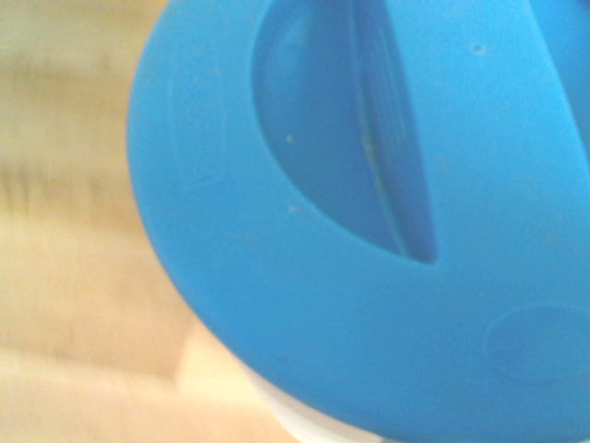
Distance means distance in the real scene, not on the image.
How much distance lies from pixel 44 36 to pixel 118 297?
24.6cm

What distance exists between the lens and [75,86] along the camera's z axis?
46.8cm

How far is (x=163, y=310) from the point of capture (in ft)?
1.30

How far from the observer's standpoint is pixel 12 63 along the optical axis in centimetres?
47.1

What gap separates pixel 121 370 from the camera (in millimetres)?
378

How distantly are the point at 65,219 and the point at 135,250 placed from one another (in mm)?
59

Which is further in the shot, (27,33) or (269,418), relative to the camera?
(27,33)

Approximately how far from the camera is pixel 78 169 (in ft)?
1.44

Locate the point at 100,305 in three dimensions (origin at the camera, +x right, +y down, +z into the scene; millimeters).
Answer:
(-137, 63, 395)

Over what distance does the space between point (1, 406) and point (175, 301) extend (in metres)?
0.13

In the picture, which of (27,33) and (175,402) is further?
(27,33)

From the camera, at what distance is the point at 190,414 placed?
368mm

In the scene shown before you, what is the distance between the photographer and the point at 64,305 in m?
0.39

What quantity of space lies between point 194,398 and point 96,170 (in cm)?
19.1

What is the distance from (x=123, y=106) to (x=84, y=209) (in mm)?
95

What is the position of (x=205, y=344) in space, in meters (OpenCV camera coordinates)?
(-0.063, 0.089, 0.387)

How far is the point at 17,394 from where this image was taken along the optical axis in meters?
0.37

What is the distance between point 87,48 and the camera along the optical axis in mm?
483

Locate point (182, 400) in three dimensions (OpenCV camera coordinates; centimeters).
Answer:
(-7.5, 12.1, 37.2)

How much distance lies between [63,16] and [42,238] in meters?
0.21
